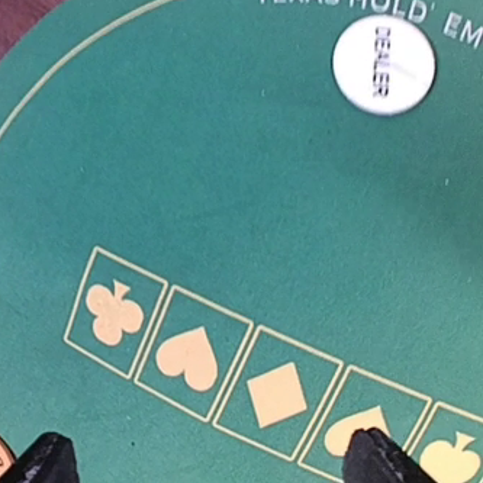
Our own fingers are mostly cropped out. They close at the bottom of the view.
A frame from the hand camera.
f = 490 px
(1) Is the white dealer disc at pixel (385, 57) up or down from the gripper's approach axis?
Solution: Up.
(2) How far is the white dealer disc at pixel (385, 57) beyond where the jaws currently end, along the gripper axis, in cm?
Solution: 15.3cm.
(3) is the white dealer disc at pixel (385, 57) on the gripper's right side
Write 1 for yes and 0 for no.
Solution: 1
